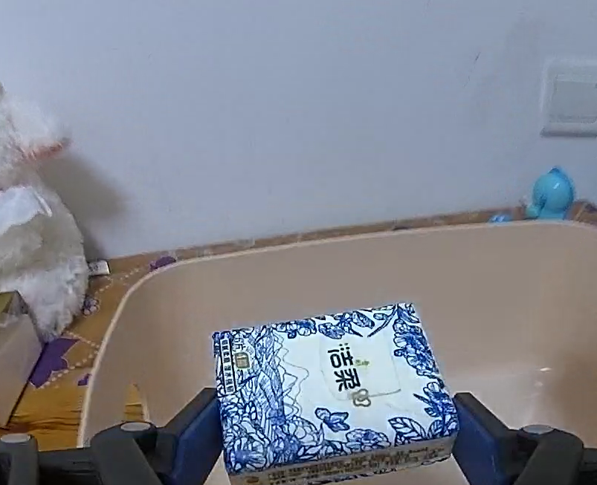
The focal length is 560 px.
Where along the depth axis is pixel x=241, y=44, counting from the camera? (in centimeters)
approx. 49.6cm
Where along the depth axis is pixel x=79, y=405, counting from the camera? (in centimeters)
approx. 37.6cm
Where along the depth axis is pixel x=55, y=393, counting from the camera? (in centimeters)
approx. 38.9cm
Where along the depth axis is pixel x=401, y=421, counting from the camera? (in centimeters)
approx. 13.2cm
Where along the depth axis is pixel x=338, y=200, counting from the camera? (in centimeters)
approx. 58.7cm
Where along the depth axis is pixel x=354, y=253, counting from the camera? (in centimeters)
approx. 32.3cm
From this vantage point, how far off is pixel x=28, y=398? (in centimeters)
approx. 38.6cm
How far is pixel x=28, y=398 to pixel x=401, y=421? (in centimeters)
approx. 35.6cm
